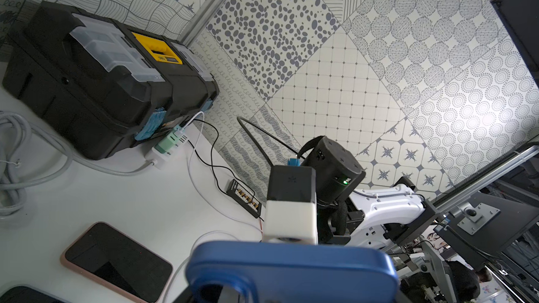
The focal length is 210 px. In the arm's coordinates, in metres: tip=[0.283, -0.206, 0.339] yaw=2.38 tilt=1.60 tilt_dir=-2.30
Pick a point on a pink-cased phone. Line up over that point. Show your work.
Pink-cased phone: at (68, 264)
Where the gripper would land: below the picture
Error right in the picture ≈ -0.098 m
Error up in the picture ≈ 0.142 m
Picture right, in the arm's axes = (cos(yaw), sin(yaw)) = (cos(2.38), sin(2.38)) = (-0.724, 0.690)
Picture up, in the arm's axes = (-sin(yaw), cos(yaw)) = (-0.690, -0.724)
Move = error right × picture right + error up × picture up = -0.098 × (-0.724, 0.690) + 0.142 × (-0.690, -0.724) = (-0.027, -0.170) m
Target = tip + move = (0.283, -0.206) + (-0.027, -0.170) = (0.256, -0.376) m
Distance to move = √((-0.027)² + (-0.170)²) = 0.172 m
Already lined up (within 0.02 m)? 0.172 ≥ 0.02, so no
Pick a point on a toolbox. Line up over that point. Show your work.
Toolbox: at (113, 82)
Where the gripper would land: below the picture
Error right in the picture ≈ -0.245 m
Error up in the picture ≈ 0.299 m
Picture right, in the arm's axes = (cos(yaw), sin(yaw)) = (cos(2.38), sin(2.38)) = (-0.724, 0.690)
Picture up, in the arm's axes = (-sin(yaw), cos(yaw)) = (-0.690, -0.724)
Move = error right × picture right + error up × picture up = -0.245 × (-0.724, 0.690) + 0.299 × (-0.690, -0.724) = (-0.029, -0.386) m
Target = tip + move = (0.283, -0.206) + (-0.029, -0.386) = (0.254, -0.592) m
Distance to move = √((-0.029)² + (-0.386)²) = 0.387 m
Already lined up (within 0.02 m)? 0.387 ≥ 0.02, so no
